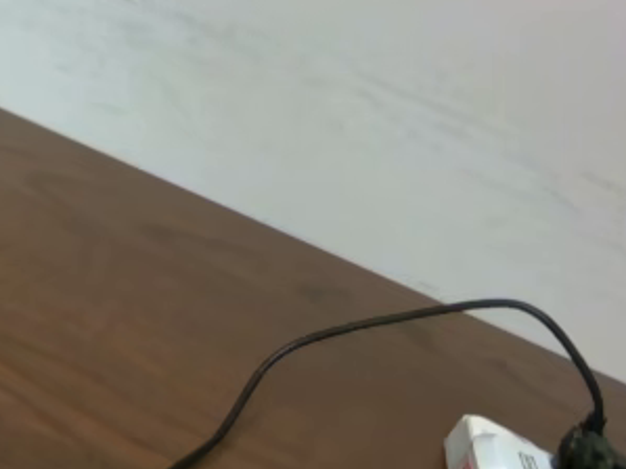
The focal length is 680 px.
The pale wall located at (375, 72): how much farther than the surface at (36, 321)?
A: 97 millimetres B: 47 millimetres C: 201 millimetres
C
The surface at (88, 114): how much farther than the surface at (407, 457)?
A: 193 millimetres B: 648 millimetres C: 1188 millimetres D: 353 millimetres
A
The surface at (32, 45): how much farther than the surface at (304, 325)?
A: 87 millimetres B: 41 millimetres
A
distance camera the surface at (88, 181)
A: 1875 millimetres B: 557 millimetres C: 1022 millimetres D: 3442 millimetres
B
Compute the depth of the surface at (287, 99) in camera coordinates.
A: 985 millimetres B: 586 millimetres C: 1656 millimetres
B
